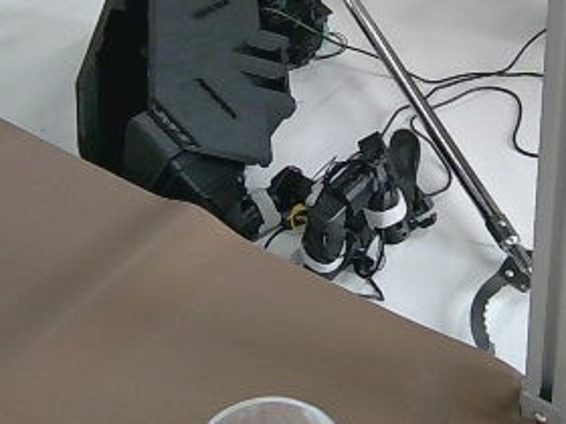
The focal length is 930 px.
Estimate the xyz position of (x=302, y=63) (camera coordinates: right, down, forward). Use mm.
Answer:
(24, -185, 1151)

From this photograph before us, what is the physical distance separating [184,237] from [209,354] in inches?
4.98

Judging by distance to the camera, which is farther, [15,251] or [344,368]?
[15,251]

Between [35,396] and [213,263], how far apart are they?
0.538ft

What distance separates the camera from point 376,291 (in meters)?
0.832

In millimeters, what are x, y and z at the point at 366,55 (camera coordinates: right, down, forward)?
(106, -197, 1163)

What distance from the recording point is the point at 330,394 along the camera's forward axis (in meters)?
0.632

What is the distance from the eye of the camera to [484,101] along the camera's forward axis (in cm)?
105.7

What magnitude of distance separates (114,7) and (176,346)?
1.516 feet

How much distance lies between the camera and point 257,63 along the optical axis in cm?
94.4

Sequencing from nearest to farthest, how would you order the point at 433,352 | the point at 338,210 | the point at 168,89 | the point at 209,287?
the point at 433,352
the point at 209,287
the point at 338,210
the point at 168,89

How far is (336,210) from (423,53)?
1.462ft

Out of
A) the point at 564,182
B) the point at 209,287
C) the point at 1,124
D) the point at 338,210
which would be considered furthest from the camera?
the point at 1,124

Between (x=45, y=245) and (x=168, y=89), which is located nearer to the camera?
(x=45, y=245)

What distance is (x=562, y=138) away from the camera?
45.5cm

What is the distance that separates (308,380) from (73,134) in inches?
21.65

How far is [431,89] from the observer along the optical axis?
108.1cm

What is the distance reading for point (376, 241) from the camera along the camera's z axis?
0.862 m

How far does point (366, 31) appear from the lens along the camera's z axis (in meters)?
1.081

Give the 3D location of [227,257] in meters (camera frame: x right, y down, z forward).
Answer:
(-0.043, 0.035, 0.747)

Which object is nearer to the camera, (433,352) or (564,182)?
(564,182)

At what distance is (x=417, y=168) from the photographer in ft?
3.150

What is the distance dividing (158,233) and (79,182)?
0.114m
